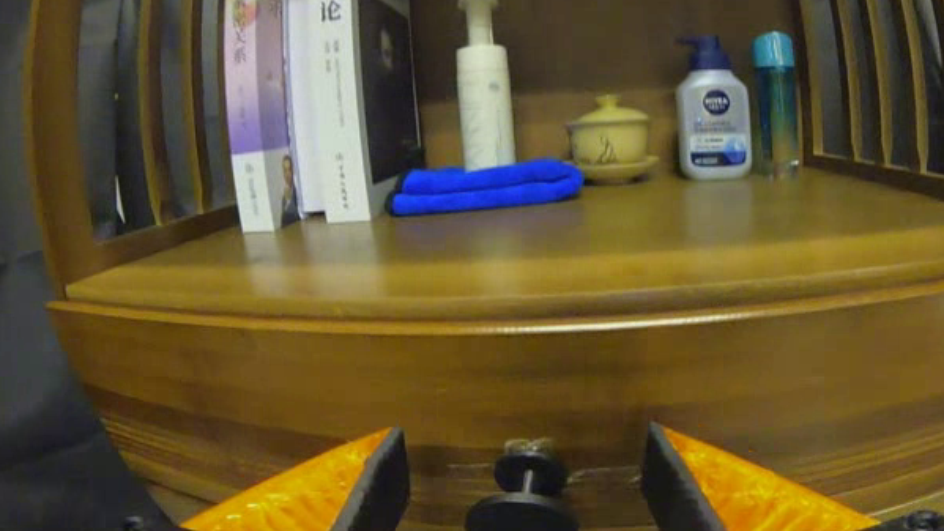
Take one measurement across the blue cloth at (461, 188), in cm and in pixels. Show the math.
Actual span: about 12.7 cm
Opposite edges: (396, 194), (581, 178)
Span in the image = sqrt((581 - 396)^2 + (194 - 178)^2) = 186 px
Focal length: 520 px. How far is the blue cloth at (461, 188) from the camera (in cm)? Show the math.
Depth = focal length * actual span / span in the image = 520 * 12.7 / 186 = 35.5 cm
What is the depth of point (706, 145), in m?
0.40
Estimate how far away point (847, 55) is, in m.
0.35
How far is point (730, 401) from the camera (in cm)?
15.4
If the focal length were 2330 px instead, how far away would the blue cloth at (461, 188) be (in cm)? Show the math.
Depth = focal length * actual span / span in the image = 2330 * 12.7 / 186 = 159.1 cm
